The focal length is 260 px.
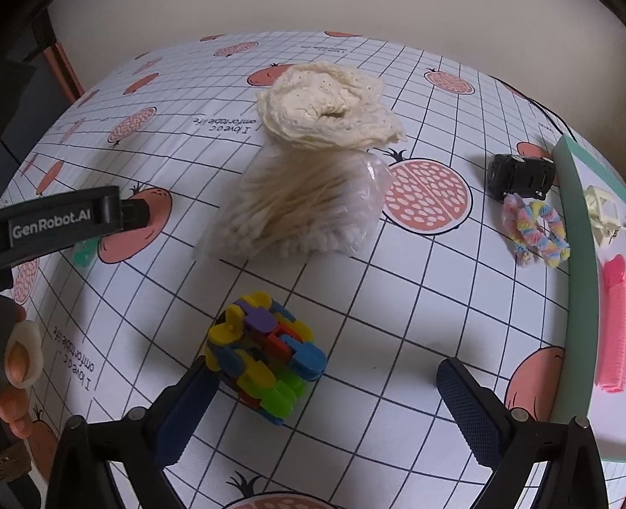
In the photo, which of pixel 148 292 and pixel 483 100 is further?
pixel 483 100

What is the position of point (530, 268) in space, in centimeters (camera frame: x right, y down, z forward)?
(13.7, 0.5, 12.4)

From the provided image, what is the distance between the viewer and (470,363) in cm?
10.4

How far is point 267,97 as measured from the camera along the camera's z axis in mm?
116

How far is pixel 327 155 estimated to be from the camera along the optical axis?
0.389ft

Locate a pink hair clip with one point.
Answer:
[617,322]

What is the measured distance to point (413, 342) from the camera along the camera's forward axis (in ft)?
0.36

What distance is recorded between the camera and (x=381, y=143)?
11.7cm

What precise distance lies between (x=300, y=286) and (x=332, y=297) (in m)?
0.02

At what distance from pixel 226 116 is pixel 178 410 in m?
0.22

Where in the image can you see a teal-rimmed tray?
(576,280)

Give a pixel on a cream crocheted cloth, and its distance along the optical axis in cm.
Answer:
[325,105], 13.7 cm

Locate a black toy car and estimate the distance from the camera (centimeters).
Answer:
[519, 175], 12.9 centimeters

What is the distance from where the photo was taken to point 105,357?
0.11 meters

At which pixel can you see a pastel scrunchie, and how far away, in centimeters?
(534, 228), 10.8 centimeters

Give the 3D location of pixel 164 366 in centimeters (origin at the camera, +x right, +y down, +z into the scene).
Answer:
(-7.8, 5.5, 11.0)

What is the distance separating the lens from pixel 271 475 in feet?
0.28

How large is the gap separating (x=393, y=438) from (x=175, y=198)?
190 mm

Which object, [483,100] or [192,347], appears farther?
[483,100]

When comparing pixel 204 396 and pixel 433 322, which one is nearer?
pixel 204 396

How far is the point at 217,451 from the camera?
9.1 centimetres

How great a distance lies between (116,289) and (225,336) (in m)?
0.11
